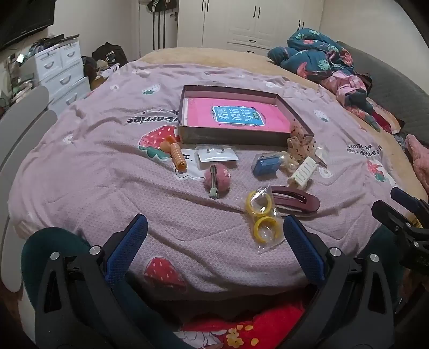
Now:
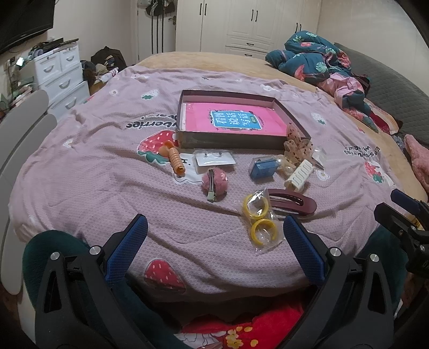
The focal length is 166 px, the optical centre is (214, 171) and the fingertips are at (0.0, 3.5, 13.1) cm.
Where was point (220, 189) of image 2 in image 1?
[222, 186]
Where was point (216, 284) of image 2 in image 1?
[218, 283]
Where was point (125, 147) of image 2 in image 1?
[125, 142]
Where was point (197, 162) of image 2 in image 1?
[199, 158]
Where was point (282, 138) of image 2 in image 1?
[285, 134]
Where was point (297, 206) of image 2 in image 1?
[300, 204]
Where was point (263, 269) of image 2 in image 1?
[266, 267]
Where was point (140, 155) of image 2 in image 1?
[141, 150]
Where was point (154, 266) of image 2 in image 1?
[154, 264]
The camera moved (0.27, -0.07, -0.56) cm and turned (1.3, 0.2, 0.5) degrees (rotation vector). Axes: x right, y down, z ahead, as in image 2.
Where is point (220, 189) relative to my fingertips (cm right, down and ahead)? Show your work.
In image 1: (222, 186)
Lens distortion: small
With the camera's turn undone = (222, 186) rotated by (-1.3, -0.2, -0.5) degrees = (222, 190)
Shift in x = 222 − 220 = 2 px, too small to triangulate
Depth ≈ 23.4 cm
Right of the camera = (x − centre x) × depth ÷ focal length = (220 − 214) × 23.4 ÷ 166 = 0.8 cm
Down from the camera = (y − centre y) × depth ÷ focal length = (189 − 171) × 23.4 ÷ 166 = 2.5 cm
From the fingertips = (right, down, depth) − fingertips = (0.8, 2.5, 23.4) − (0.0, 3.5, 13.1) = (0.8, -1.0, 10.3) cm
Between the fingers? no
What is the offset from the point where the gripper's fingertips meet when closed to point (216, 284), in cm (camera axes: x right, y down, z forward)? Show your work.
In image 1: (218, 283)
Lens distortion: too large to triangulate
Depth ≈ 17.3 cm
Right of the camera ≈ 0.2 cm
Down from the camera ≈ 14.2 cm
From the fingertips = (right, down, depth) − fingertips = (0.2, 14.2, 17.3) − (0.0, 3.5, 13.1) = (0.2, 10.7, 4.2) cm
Between the fingers? no
